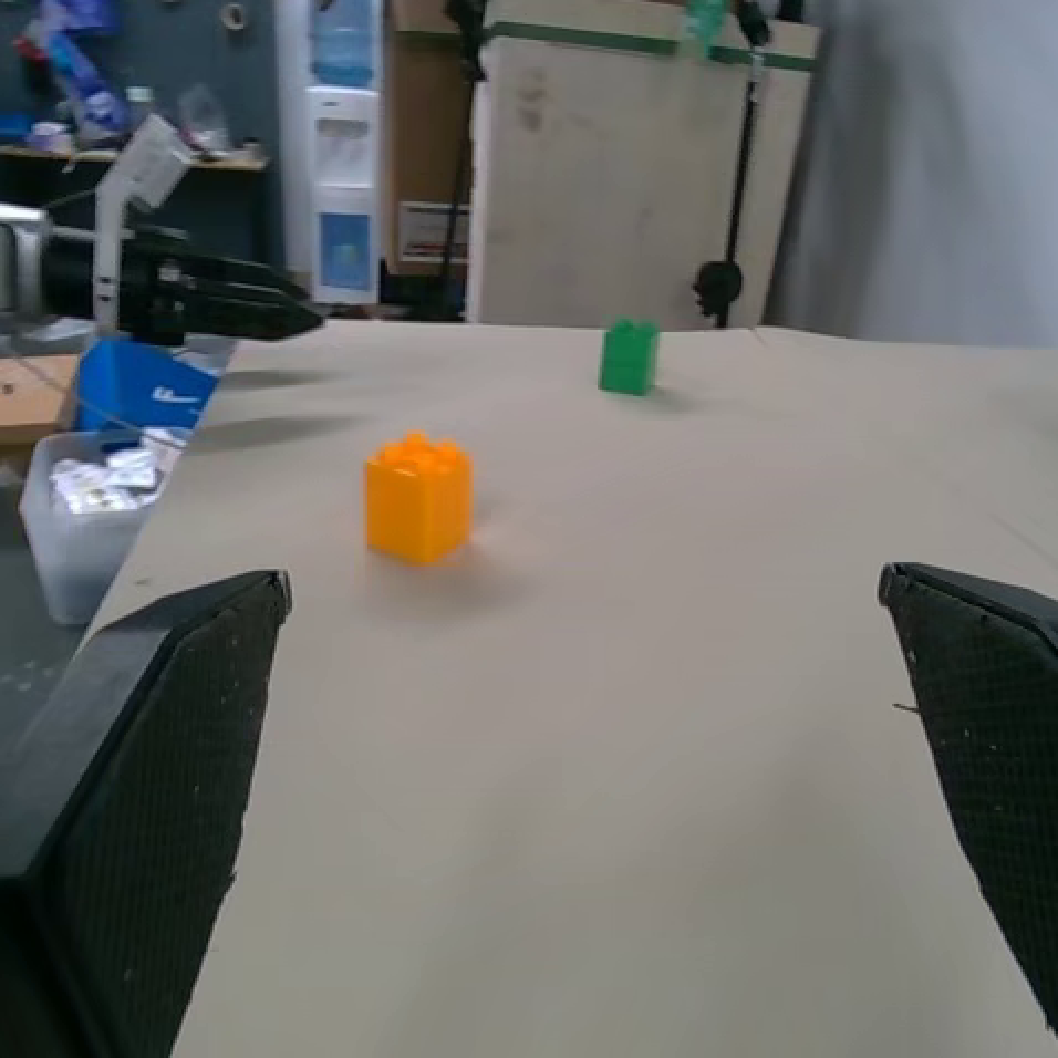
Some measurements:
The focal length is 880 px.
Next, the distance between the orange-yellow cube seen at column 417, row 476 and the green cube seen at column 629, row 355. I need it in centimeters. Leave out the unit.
26.9

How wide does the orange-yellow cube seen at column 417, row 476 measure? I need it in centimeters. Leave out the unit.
4.2

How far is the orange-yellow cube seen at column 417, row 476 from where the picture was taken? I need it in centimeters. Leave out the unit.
33.8

